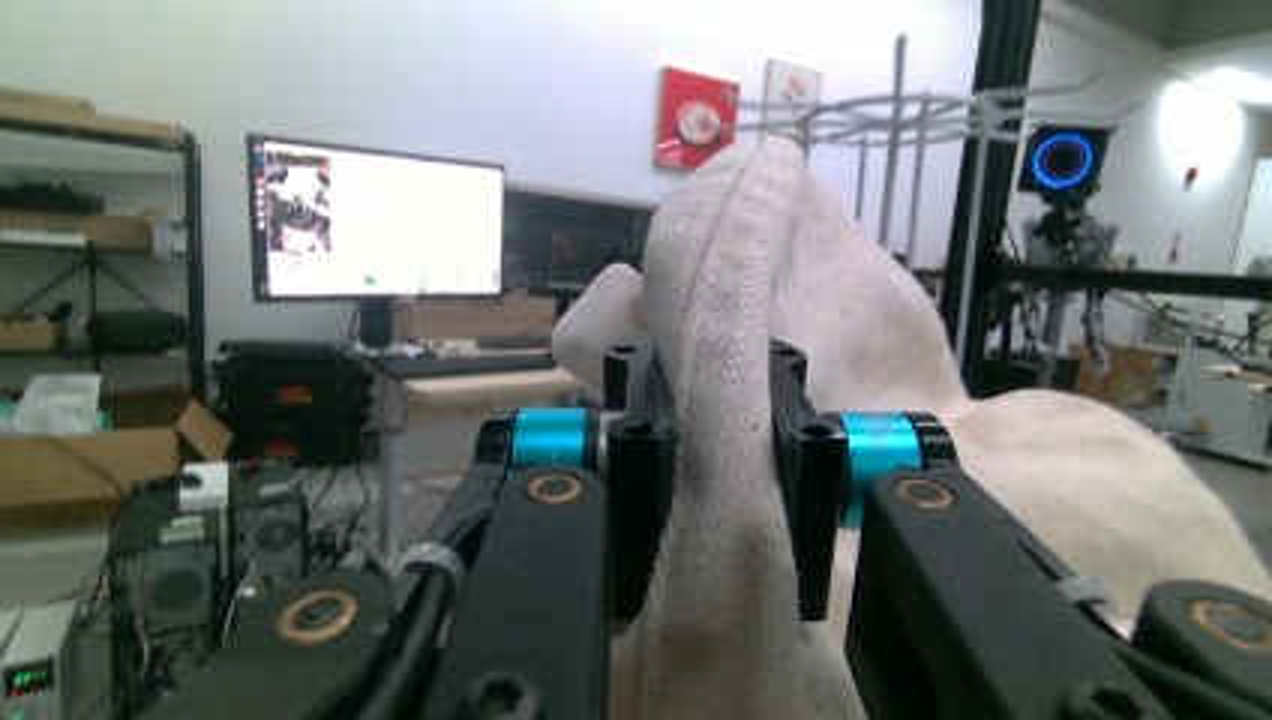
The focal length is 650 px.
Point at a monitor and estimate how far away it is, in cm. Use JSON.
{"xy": [376, 220], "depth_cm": 157.1}
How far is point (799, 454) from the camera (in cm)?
8.6
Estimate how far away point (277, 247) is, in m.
1.449
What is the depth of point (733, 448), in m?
0.091
